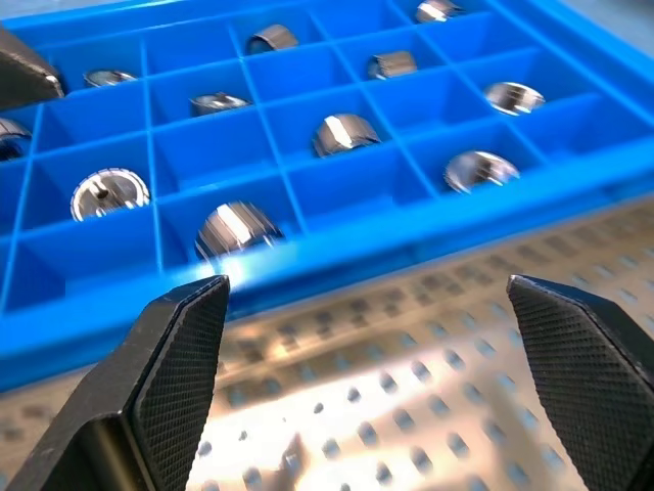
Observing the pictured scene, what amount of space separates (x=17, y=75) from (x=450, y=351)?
0.172m

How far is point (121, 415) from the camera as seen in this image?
0.055 metres

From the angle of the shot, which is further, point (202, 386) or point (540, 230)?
point (540, 230)

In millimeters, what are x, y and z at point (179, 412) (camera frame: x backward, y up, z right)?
(-69, -29, -25)

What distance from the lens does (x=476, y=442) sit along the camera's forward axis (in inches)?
5.92

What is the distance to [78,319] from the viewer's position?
0.119m

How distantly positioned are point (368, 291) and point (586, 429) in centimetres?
10.1

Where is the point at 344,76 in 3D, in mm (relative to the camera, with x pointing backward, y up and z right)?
(-235, 100, 14)

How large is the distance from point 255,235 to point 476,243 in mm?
87

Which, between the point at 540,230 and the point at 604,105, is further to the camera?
the point at 604,105

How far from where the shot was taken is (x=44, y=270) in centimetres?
16.8

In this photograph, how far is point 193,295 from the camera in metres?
0.083

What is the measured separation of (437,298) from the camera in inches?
7.05

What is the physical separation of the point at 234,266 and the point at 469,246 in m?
0.090

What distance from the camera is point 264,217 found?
17.0cm

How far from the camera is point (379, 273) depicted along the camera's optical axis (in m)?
0.150

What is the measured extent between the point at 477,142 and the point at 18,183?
0.223 meters

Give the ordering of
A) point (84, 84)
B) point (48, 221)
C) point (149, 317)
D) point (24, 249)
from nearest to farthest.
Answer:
point (149, 317)
point (24, 249)
point (48, 221)
point (84, 84)

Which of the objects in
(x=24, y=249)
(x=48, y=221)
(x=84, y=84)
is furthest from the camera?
(x=84, y=84)

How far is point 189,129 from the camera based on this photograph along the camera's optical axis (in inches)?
7.92

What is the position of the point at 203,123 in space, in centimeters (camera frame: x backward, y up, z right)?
(-20.2, 6.2, -5.9)

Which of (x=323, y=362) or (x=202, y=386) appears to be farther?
(x=323, y=362)

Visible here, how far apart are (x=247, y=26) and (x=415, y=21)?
0.116 metres
